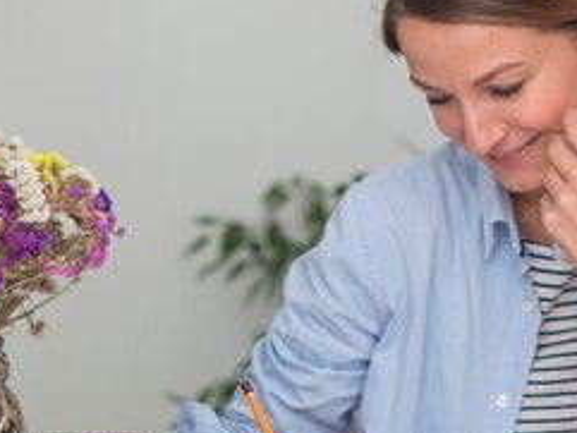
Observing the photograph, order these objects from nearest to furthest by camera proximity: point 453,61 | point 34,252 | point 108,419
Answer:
point 34,252 < point 453,61 < point 108,419

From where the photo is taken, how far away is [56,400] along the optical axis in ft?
11.0

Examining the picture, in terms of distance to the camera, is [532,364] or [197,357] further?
[197,357]

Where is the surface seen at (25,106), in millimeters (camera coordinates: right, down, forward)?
(-501, -210, 3411)

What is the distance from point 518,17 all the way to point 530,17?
0.01m

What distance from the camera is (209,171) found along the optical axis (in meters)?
3.42

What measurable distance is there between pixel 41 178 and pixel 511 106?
54 centimetres

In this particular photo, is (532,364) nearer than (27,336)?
Yes

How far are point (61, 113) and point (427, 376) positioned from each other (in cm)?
158

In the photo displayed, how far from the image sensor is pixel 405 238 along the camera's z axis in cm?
201

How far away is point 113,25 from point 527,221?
60.8 inches

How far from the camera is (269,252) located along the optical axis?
333cm

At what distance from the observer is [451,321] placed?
1975 millimetres

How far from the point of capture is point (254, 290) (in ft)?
11.1

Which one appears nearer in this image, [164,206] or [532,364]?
[532,364]

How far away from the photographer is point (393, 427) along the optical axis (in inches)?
77.7

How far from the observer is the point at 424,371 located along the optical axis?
6.51ft

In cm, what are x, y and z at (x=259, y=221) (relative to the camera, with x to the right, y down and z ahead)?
(-5, 1, 339)

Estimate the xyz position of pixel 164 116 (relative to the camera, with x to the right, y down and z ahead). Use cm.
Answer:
(-24, -19, 342)

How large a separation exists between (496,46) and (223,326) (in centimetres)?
166

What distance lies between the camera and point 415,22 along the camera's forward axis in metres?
1.87

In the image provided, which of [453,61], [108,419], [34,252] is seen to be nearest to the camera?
[34,252]

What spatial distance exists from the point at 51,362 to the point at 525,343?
5.25 ft
